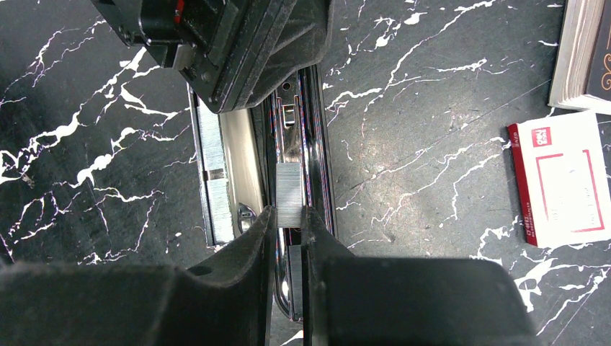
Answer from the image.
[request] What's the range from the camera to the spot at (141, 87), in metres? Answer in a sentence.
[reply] The spot at (141, 87) appears at a camera distance of 0.201 m.
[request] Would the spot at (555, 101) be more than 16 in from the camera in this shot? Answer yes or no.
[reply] no
